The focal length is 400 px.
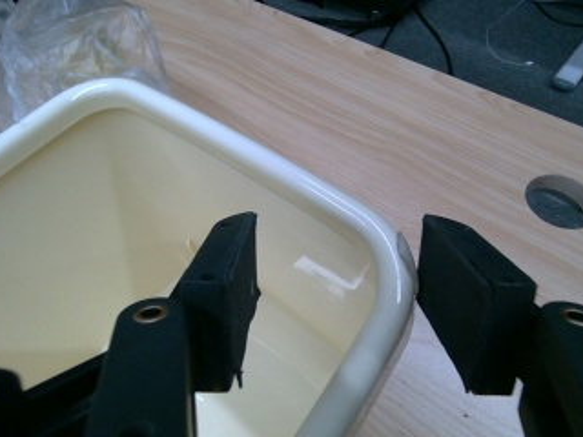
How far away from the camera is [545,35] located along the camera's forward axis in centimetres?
140.3

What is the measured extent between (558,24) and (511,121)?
150.4 centimetres

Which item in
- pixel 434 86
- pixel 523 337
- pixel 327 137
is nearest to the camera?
pixel 523 337

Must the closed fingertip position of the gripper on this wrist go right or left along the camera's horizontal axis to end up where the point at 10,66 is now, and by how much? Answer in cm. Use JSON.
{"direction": "left", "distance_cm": 15.9}

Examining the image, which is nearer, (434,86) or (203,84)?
(434,86)

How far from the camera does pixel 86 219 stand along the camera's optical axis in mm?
199

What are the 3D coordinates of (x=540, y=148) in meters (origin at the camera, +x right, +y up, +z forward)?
(0.202, 0.057, 0.314)

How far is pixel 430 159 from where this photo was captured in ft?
1.044

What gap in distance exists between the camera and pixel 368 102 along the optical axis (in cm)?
36.1

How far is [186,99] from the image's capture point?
0.387 m

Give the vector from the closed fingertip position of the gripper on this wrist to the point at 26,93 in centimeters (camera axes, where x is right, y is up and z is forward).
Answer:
(-15.2, 7.3, 10.0)

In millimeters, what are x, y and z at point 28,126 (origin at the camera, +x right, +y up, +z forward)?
(-101, 35, 155)

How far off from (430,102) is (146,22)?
244 mm

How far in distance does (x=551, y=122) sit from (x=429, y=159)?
4.52 inches

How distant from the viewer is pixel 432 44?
142.3cm

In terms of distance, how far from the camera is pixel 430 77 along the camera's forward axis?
37.4 centimetres

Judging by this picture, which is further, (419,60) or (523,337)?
(419,60)

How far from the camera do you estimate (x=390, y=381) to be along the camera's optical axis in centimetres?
22.9

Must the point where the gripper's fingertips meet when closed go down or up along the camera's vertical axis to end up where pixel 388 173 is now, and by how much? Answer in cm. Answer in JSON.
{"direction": "up", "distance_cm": 4.2}

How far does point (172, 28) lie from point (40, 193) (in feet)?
1.153

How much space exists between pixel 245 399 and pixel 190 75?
317mm

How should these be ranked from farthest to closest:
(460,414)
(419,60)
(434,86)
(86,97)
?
(419,60)
(434,86)
(460,414)
(86,97)

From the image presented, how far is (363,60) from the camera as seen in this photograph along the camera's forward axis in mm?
395

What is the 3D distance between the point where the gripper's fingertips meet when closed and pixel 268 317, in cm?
14.8

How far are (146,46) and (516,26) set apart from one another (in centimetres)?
164.7

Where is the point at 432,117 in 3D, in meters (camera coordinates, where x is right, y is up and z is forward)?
(0.124, 0.089, 0.343)

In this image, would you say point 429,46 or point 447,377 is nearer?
point 447,377
